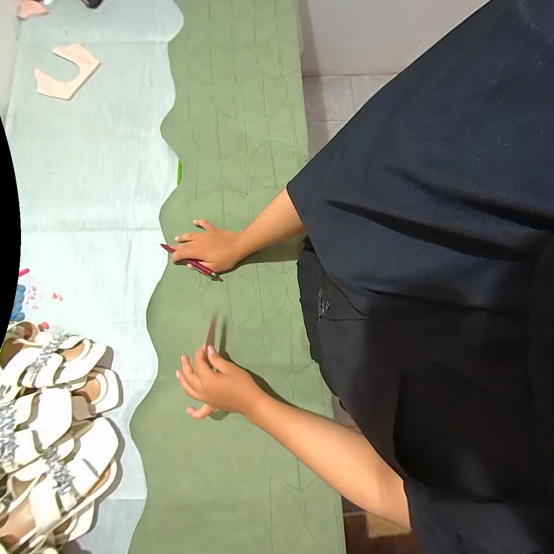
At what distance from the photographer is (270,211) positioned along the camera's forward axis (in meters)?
0.394

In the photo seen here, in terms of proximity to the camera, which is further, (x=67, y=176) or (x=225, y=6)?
(x=225, y=6)

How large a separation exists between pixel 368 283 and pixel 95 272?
540 millimetres

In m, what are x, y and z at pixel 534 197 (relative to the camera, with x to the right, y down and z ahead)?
(0.127, -0.039, 0.125)

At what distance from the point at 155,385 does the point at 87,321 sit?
0.186 m

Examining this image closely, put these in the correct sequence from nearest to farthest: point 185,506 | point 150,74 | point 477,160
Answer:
point 477,160 → point 185,506 → point 150,74

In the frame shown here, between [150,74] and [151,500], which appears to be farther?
[150,74]

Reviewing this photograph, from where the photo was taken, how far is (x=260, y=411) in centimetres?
36.0

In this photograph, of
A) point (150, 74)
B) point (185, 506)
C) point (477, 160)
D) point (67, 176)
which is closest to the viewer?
point (477, 160)

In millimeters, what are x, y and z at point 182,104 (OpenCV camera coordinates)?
(-223, -403, 595)

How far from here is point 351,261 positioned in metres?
0.217

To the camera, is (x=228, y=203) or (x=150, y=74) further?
(x=150, y=74)

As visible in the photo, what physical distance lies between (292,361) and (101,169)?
22.92 inches

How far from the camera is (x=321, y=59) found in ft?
4.821

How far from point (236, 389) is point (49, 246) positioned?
49.6 cm

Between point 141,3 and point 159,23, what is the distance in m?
0.106

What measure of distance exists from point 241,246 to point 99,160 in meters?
0.404

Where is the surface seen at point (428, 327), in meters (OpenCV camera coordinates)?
(0.099, 0.033, 0.166)

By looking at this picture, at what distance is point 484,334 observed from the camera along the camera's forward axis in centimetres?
13.9

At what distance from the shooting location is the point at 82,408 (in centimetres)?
46.1

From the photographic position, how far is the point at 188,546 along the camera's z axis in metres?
0.421

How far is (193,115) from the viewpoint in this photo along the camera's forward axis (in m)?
0.593

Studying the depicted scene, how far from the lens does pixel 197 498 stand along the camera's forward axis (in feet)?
1.437
